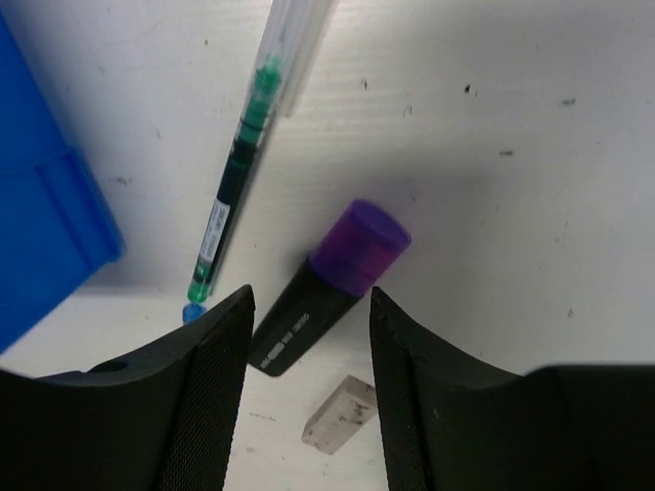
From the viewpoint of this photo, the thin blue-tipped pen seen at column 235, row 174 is 5.8 inches away.
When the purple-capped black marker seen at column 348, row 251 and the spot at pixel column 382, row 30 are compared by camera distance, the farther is the purple-capped black marker seen at column 348, row 251.
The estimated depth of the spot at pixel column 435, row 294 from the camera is 6.6 inches.
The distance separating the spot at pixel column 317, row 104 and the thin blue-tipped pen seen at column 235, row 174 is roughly 1.5 inches.
